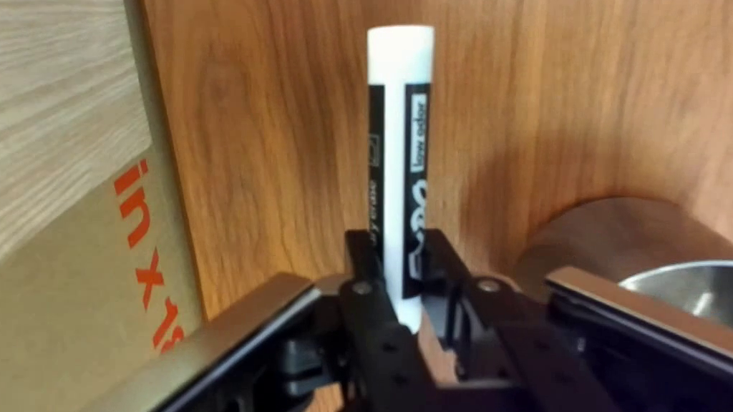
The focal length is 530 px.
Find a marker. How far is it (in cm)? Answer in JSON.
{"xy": [400, 44], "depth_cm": 14.3}
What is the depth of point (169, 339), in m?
0.260
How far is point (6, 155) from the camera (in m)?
0.156
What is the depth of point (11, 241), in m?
0.157
